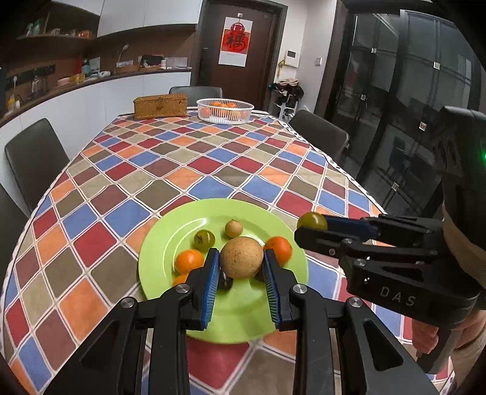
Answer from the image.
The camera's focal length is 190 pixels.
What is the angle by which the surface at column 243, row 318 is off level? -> approximately 21°
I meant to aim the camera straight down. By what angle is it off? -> approximately 53°
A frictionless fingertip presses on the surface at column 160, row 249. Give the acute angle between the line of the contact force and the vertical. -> approximately 19°
